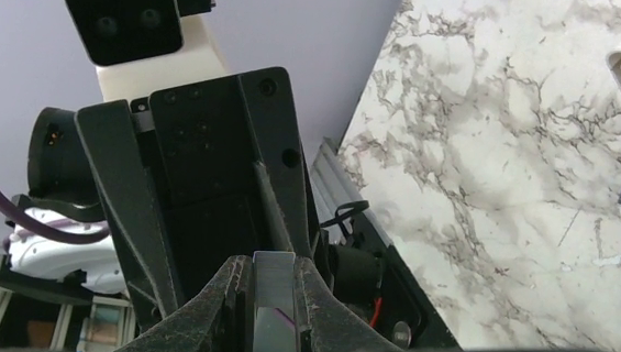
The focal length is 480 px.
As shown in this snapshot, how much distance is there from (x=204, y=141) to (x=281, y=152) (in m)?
0.034

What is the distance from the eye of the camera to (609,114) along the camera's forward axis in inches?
12.87

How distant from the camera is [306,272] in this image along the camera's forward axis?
4.78 inches

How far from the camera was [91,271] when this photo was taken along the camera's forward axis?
18.85 inches

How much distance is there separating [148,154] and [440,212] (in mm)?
336

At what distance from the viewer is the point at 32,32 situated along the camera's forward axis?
60.0 centimetres

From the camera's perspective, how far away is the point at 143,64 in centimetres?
21.7

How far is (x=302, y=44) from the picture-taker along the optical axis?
68.9cm

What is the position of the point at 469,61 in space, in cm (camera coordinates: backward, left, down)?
(-47.6, -15.4, -11.1)

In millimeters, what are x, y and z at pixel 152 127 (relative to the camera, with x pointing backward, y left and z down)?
(-196, 66, -20)

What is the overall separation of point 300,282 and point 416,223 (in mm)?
403

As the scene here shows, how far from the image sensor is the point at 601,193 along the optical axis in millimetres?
319

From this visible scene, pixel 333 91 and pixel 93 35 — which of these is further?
pixel 333 91

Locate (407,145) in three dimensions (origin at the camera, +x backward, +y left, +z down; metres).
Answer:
(-0.548, -0.109, -0.033)

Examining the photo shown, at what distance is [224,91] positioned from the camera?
202 millimetres

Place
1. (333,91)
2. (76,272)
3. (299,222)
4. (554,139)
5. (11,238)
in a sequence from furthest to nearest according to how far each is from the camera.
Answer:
(333,91)
(76,272)
(11,238)
(554,139)
(299,222)

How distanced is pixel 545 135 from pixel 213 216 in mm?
282

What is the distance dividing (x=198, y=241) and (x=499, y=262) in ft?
0.903

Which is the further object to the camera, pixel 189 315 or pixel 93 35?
pixel 93 35

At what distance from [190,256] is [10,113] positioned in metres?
0.589

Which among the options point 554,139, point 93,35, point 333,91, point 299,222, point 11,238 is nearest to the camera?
point 299,222

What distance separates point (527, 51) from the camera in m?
0.410

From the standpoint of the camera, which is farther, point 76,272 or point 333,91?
point 333,91
